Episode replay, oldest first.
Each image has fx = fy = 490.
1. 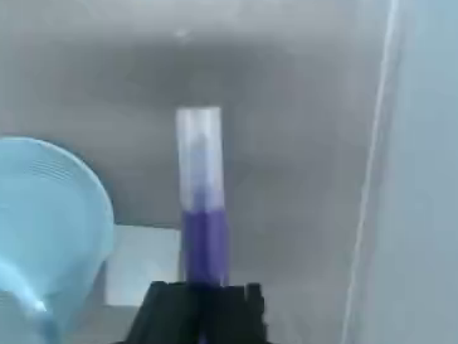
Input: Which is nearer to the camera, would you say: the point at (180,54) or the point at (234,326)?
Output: The point at (234,326).
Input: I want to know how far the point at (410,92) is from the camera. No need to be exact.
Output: Around 0.22 m.
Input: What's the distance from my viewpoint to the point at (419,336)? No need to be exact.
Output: Around 0.26 m.
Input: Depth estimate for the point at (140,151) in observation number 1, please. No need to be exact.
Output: Around 0.23 m.
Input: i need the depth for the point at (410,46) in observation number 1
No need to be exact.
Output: Around 0.22 m.
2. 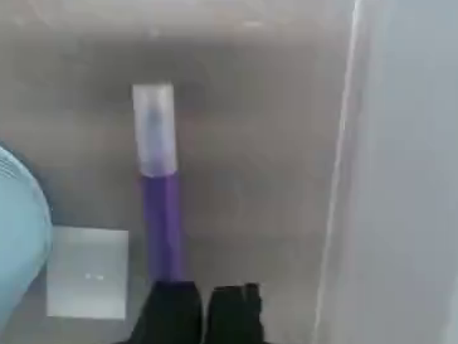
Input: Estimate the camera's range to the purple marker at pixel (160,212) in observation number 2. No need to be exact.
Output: Around 0.21 m.
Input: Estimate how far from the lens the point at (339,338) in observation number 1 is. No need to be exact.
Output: Around 0.27 m.
